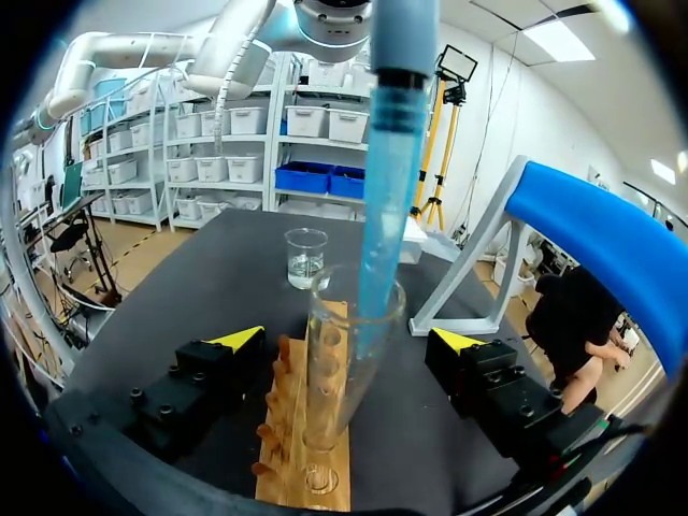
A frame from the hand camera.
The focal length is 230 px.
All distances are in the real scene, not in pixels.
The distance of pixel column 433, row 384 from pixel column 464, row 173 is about 95.3 in.
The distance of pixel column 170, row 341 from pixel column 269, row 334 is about 5.7 in.
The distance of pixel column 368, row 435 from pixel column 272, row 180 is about 71.1 in.
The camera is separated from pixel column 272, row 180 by 66.4 in.
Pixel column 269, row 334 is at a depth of 10.6 in.
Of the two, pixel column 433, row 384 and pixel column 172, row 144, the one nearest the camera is pixel column 433, row 384.
